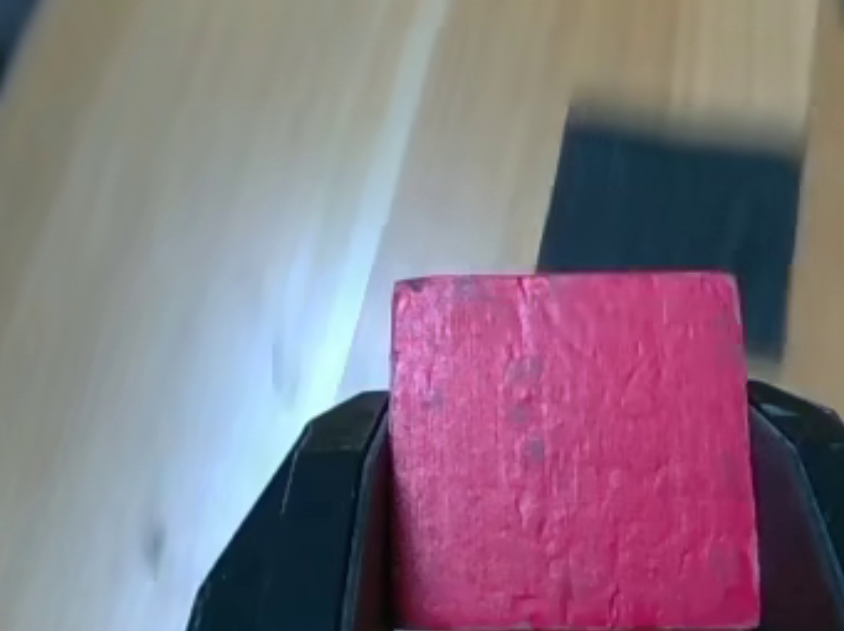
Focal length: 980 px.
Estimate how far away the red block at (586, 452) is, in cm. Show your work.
Physical span ≈ 4.1 cm
Edge pixels: (392, 457), (748, 449)
Apparent span = sqrt((748 - 392)^2 + (457 - 449)^2) = 356 px
Distance = focal length * physical span / apparent span = 980 * 4.1 / 356 = 11.3 cm
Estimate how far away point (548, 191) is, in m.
0.196
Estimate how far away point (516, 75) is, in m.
0.206
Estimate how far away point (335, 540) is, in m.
0.093
